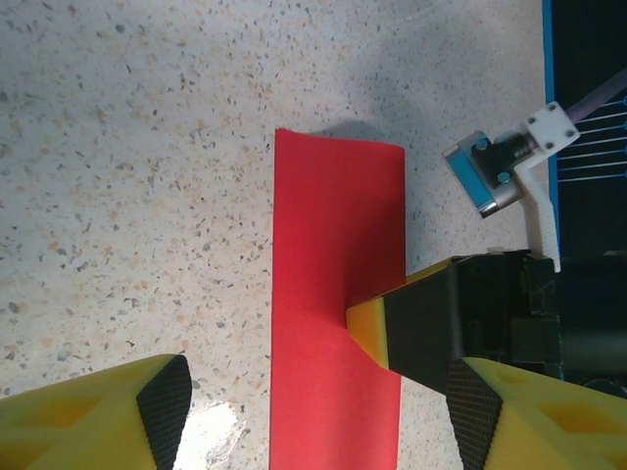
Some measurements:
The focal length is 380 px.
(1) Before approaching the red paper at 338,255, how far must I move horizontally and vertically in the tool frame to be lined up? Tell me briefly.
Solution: You'd move 0.011 meters right and 0.038 meters down.
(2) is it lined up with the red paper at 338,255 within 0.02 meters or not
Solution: No.
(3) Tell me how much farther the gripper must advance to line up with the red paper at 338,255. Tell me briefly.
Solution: Approx. 0.123 meters.
